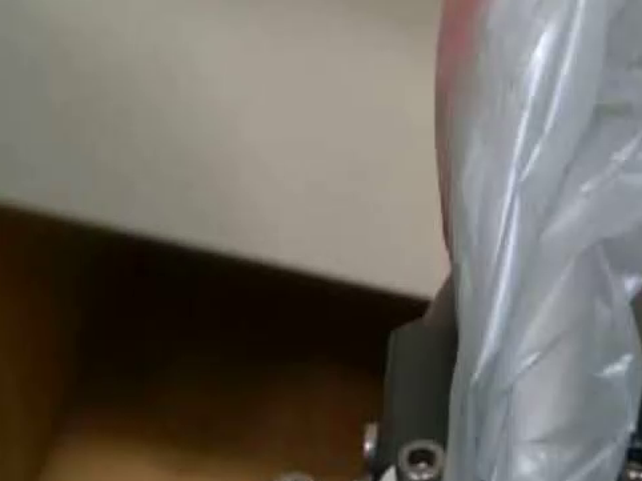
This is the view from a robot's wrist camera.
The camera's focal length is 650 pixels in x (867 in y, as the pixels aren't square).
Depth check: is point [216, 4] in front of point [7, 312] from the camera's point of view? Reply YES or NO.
YES
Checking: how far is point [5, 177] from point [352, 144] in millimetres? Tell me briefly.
Best guess: 152 mm.
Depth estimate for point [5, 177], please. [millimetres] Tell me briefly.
Maybe 315 mm.
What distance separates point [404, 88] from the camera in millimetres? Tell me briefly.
285 mm, roughly.
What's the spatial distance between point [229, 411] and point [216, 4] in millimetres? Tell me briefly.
Estimated: 328 mm.
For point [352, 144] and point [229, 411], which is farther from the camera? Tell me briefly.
Point [229, 411] lies farther out.
